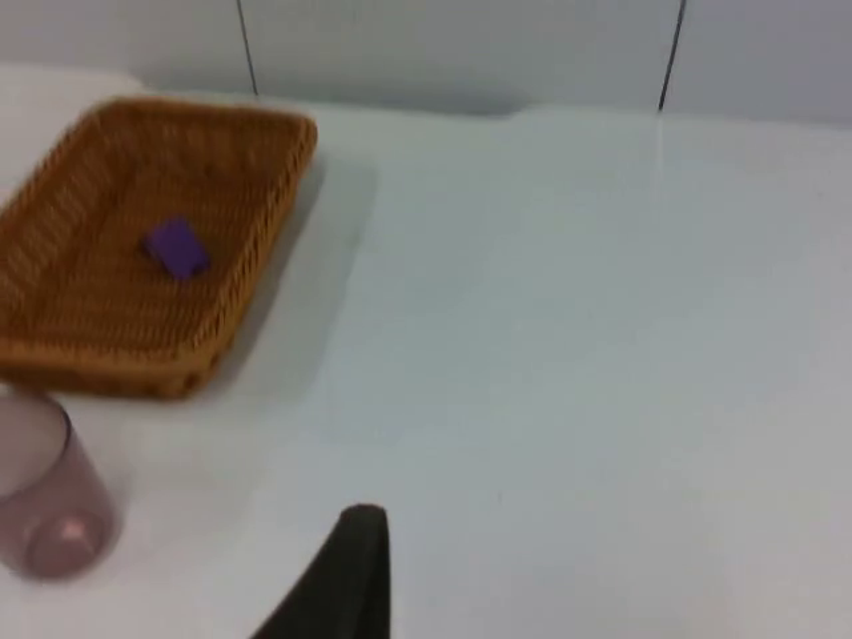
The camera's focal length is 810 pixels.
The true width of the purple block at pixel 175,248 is 35 mm.
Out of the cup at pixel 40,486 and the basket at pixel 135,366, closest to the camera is the cup.
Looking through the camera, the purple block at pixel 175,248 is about 616 mm away.
